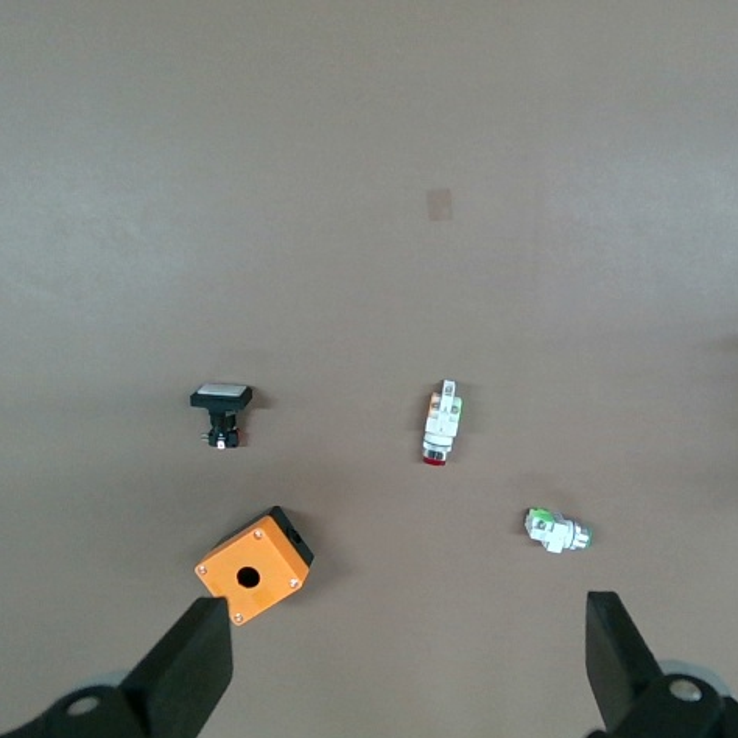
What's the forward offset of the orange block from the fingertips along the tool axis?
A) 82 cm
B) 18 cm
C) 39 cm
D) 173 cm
C

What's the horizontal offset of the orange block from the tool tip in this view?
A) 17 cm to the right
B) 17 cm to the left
B

